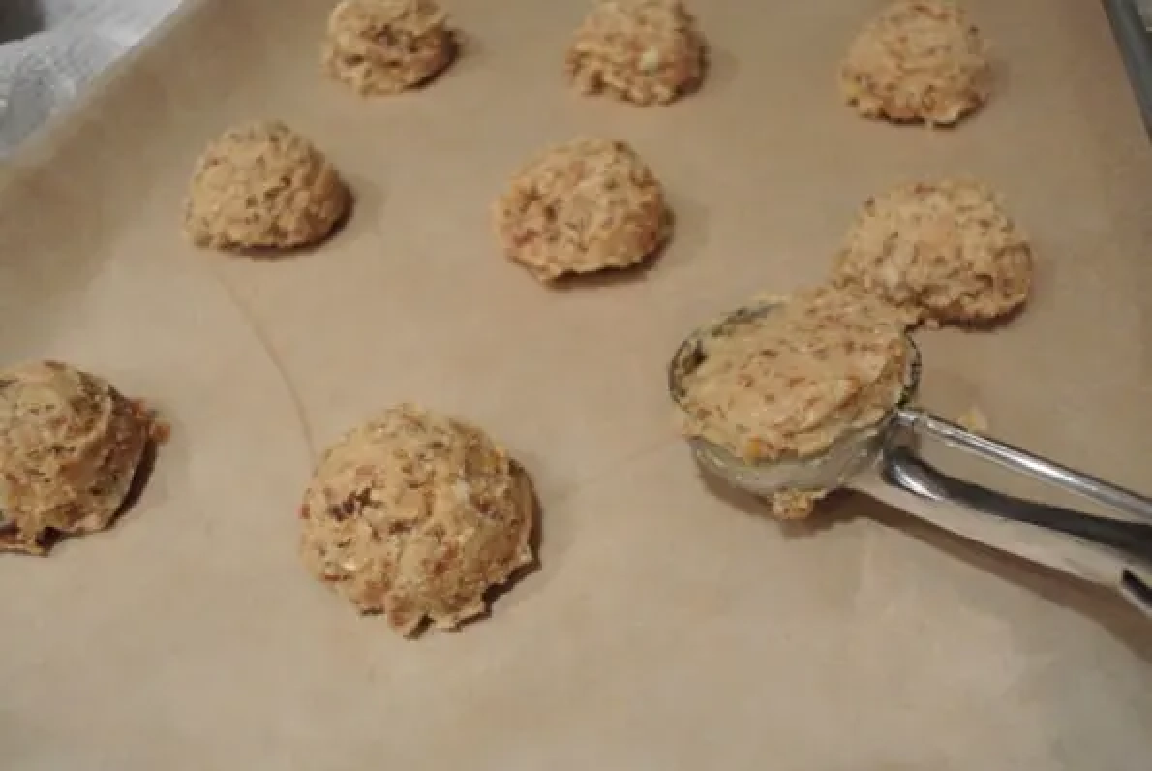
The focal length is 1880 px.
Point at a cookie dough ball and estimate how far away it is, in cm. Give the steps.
Position in the image: (417, 518)
Opposite edges: (301, 512), (533, 524)
Span in the image = sqrt((533 - 301)^2 + (524 - 512)^2) = 232 px
Real span: about 4.1 cm
Depth = focal length * real span / span in the image = 1880 * 4.1 / 232 = 33.2 cm
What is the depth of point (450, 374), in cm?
37.0
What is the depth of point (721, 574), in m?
0.334
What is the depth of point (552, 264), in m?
0.374
